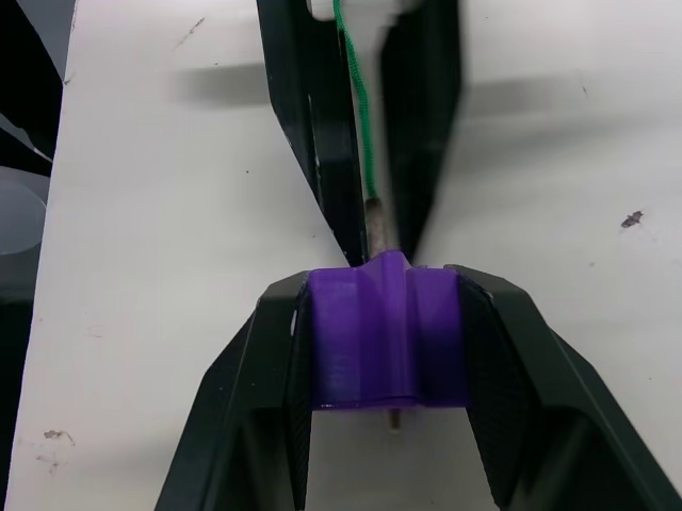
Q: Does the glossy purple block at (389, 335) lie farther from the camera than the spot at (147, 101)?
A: No
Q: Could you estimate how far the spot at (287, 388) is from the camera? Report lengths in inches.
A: 2.4 in
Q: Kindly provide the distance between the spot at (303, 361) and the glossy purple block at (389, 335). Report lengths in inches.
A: 0.7 in
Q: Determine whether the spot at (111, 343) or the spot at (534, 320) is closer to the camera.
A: The spot at (534, 320)
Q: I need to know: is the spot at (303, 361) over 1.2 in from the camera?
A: Yes
